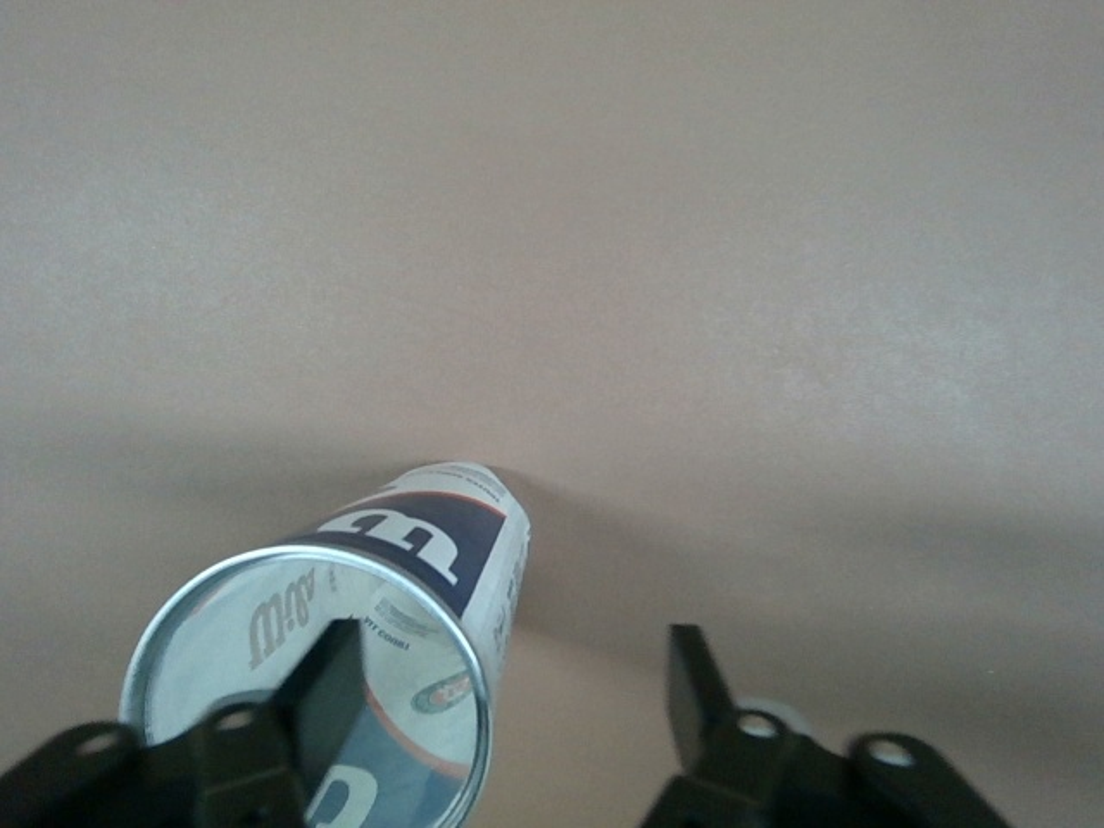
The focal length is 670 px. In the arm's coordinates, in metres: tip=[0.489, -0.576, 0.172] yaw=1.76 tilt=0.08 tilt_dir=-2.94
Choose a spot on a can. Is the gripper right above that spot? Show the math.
Can: at (420, 561)
Spot straight below the gripper: (538, 540)
Error right in the picture ≈ -0.023 m
Error up in the picture ≈ 0.028 m (measured in the arm's xy plane; from this camera angle, the point appears below the landing spot)
Picture right, in the arm's axes = (cos(yaw), sin(yaw)) = (cos(1.76), sin(1.76)) = (-0.188, 0.982)
Picture up, in the arm's axes = (-sin(yaw), cos(yaw)) = (-0.982, -0.188)
Move = error right × picture right + error up × picture up = -0.023 × (-0.188, 0.982) + 0.028 × (-0.982, -0.188) = (-0.023, -0.028) m
Goal = tip + move = (0.489, -0.576) + (-0.023, -0.028) = (0.466, -0.604) m
Length of the move = √((-0.023)² + (-0.028)²) = 0.036 m
Lined up (within 0.02 m)? 0.036 ≥ 0.02, so no
